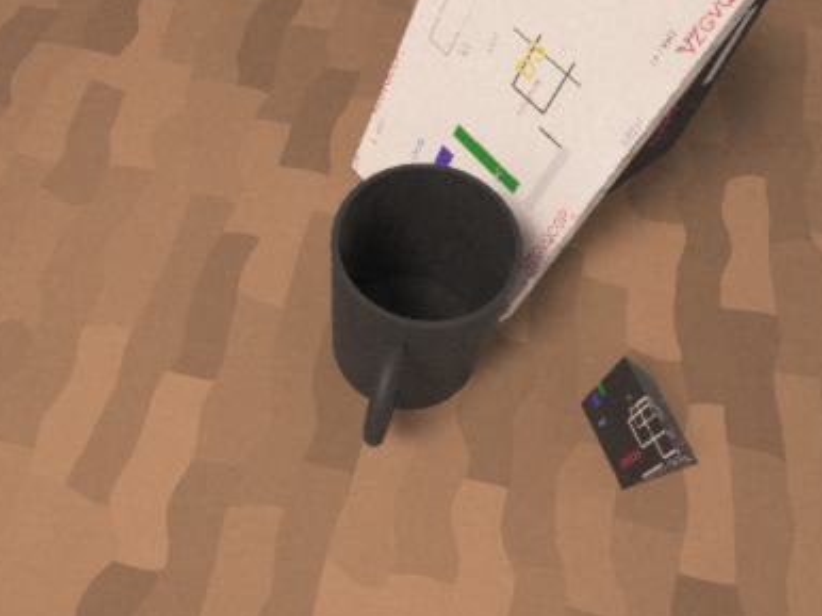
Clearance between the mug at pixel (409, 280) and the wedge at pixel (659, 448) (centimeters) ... 6
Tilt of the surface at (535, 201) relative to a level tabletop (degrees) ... 69
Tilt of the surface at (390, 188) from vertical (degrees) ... 0
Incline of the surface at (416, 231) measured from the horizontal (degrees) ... 90
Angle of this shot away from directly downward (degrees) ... 27
